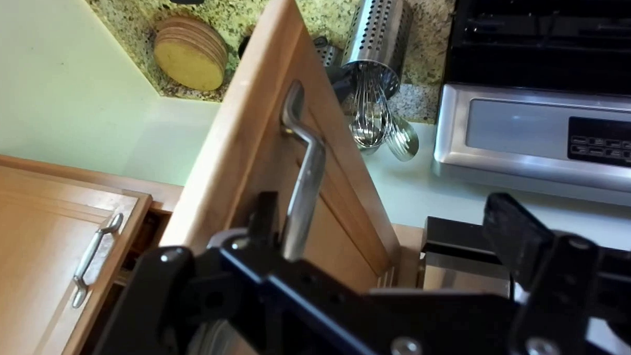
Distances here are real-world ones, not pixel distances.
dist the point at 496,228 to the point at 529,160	589 millimeters
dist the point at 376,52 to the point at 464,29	214 millimeters
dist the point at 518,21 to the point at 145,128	947 millimeters
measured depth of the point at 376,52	676 millimeters
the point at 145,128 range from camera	1077 millimeters
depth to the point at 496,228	153 millimeters
